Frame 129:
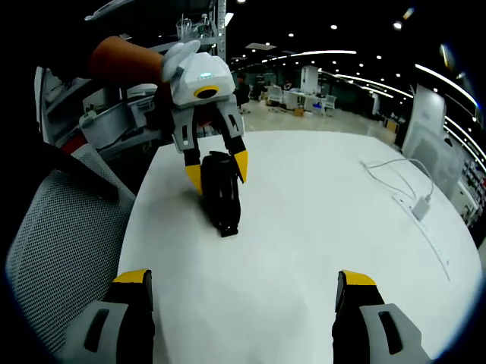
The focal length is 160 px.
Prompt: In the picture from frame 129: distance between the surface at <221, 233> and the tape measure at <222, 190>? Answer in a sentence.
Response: They're about 6.1 centimeters apart.

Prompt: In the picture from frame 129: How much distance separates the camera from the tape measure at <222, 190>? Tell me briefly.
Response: Around 19.9 centimeters.

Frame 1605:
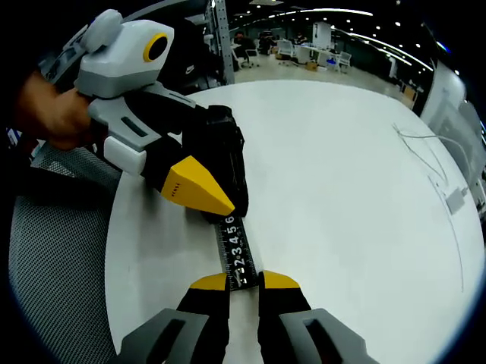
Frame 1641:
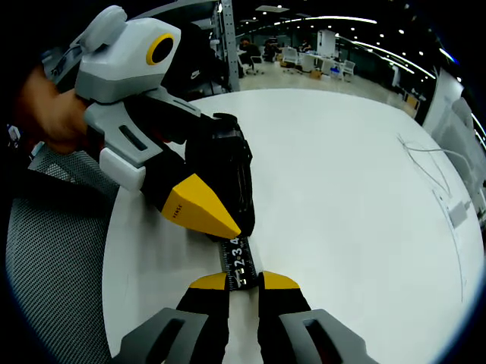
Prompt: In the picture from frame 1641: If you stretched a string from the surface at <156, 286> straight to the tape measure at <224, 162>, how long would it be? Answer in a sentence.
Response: I'd say 13.2 centimeters.

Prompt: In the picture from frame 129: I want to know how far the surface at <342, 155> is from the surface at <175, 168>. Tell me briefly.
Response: Roughly 48.4 centimeters in a straight line.

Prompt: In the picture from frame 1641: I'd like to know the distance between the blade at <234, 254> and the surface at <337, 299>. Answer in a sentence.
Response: It's about 10.4 centimeters.

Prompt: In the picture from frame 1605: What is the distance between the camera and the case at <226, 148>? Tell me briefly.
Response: About 11.4 centimeters from the camera.

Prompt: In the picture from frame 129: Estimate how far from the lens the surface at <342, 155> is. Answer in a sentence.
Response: The depth is 43.4 centimeters.

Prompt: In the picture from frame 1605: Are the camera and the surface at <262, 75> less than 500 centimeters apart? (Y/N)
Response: Y

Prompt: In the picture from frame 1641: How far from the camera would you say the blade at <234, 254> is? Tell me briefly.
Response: 12.4 centimeters from the camera.

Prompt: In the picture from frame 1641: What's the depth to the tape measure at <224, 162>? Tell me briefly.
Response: Roughly 10.7 centimeters from the viewpoint.

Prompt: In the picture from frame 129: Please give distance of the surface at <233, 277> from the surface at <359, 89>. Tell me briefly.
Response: 627.5 centimeters or so.

